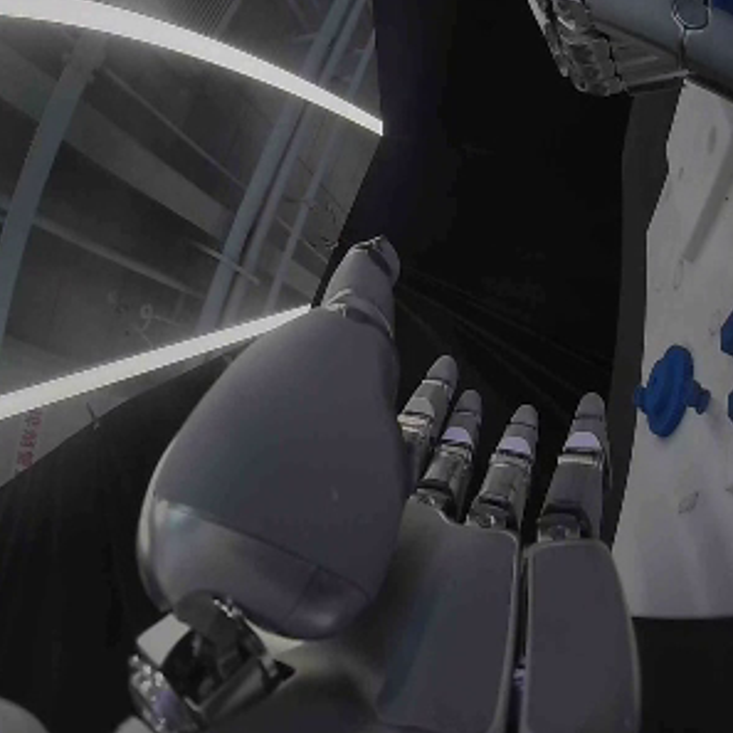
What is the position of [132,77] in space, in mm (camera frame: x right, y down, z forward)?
(-1511, -1435, 1478)

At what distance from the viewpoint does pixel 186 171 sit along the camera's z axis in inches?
79.22

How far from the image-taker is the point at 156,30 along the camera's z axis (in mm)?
981

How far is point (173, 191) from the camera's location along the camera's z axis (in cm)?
199.3

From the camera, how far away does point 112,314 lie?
2.02m

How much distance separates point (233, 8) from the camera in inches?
72.13

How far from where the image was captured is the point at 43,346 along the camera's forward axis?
5.593ft

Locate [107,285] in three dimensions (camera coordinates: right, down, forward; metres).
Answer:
(-1.834, -0.399, 1.914)

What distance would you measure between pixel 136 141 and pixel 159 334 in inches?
45.90

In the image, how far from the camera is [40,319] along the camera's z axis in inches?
64.24

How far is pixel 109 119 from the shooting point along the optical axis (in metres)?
1.48

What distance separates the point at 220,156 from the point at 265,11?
43.46 inches

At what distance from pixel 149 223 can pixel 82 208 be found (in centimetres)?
48.7

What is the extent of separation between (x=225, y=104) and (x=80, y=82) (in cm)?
108.2

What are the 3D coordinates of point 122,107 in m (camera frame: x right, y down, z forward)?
(-1.567, -1.273, 1.508)

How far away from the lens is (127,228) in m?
1.84
